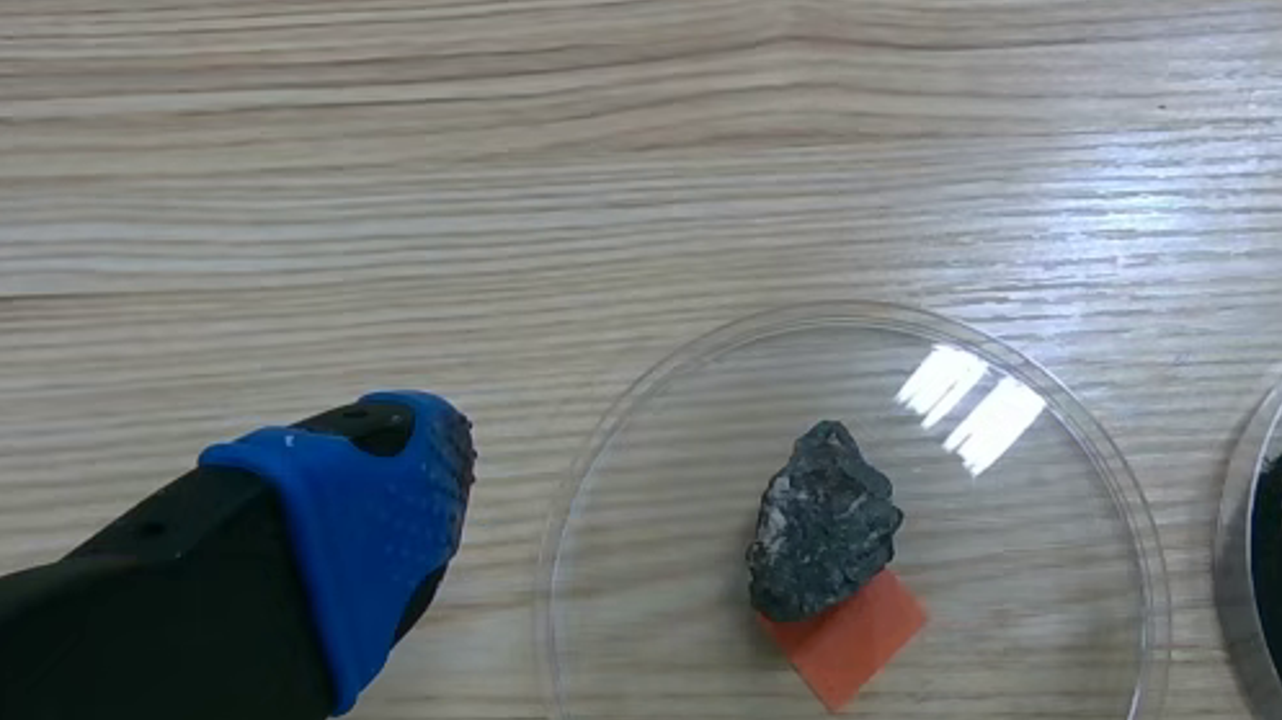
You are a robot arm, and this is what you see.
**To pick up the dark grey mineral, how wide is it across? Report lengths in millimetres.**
24mm

